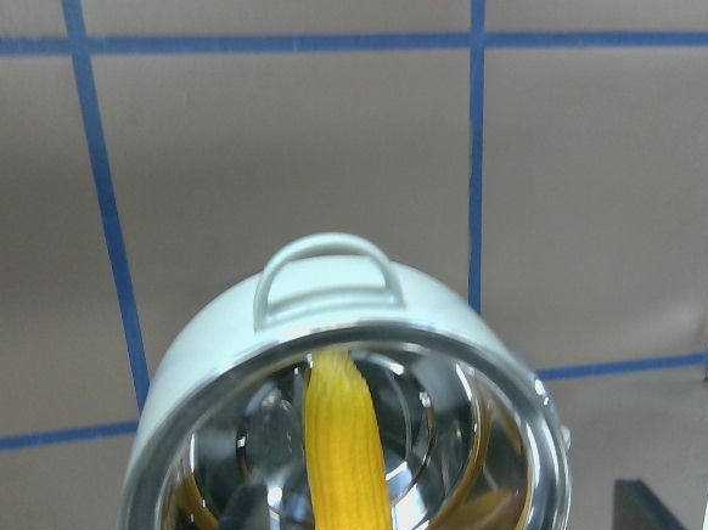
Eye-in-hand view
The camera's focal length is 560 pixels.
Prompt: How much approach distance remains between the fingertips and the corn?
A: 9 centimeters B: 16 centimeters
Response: B: 16 centimeters

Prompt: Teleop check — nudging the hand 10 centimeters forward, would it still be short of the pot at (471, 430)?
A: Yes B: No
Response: A: Yes

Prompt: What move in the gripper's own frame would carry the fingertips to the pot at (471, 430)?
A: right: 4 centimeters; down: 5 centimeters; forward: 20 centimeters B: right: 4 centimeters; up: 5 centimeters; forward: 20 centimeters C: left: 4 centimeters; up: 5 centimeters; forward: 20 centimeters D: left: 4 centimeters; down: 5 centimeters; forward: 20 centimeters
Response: A: right: 4 centimeters; down: 5 centimeters; forward: 20 centimeters

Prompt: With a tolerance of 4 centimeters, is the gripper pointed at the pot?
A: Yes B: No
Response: B: No

